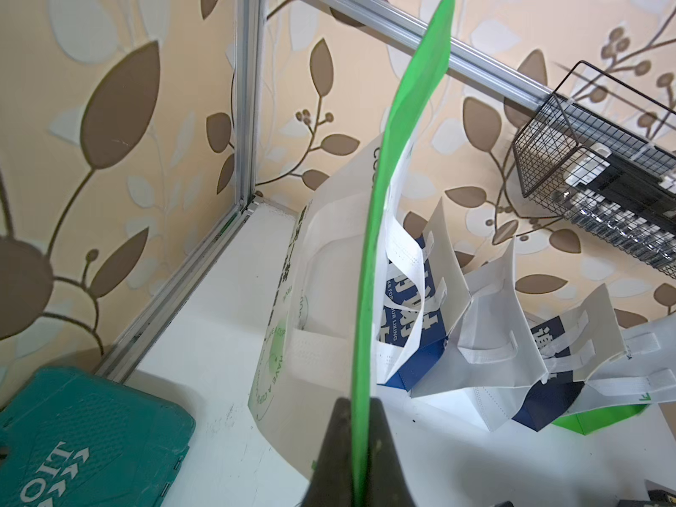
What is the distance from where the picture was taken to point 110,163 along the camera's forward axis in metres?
0.35

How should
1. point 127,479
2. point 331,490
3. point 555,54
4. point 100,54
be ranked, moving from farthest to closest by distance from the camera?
point 555,54 > point 127,479 > point 100,54 > point 331,490

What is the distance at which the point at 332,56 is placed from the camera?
486 mm

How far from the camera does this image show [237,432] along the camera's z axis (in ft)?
1.36

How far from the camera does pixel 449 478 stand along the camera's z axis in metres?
0.44

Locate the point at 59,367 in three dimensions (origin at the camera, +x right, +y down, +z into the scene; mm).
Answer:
(-329, 127, 363)

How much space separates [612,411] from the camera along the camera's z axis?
0.47 meters

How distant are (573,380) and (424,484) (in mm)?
272

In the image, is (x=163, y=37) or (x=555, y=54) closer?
(x=163, y=37)

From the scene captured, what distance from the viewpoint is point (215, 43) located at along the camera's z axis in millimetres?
439

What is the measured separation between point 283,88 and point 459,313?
1.594 ft

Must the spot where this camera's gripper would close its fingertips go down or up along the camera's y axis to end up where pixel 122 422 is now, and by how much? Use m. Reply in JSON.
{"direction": "down", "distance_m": 0.132}

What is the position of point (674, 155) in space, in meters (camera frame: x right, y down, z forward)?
(0.541, -0.148, 0.413)

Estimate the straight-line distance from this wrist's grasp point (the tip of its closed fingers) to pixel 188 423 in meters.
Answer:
0.36

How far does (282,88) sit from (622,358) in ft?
2.53

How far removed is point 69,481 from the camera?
12.19 inches

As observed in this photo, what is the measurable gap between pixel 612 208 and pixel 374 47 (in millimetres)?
421

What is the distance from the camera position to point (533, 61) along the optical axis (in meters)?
0.41

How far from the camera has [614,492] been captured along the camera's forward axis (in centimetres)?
49.0

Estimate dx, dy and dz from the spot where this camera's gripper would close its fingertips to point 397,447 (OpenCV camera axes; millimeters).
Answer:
(90, 242, 355)

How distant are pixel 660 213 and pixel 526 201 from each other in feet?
0.70

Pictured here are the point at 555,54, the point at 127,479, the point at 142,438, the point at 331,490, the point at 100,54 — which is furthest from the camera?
the point at 555,54

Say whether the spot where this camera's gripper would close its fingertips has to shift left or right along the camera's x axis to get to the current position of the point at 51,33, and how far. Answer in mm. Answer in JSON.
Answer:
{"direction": "left", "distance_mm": 239}

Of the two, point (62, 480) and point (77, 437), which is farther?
point (77, 437)

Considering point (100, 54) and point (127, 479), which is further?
point (127, 479)

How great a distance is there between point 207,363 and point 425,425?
1.222 feet

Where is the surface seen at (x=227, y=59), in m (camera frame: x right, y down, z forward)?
(-0.181, -0.301, 0.485)
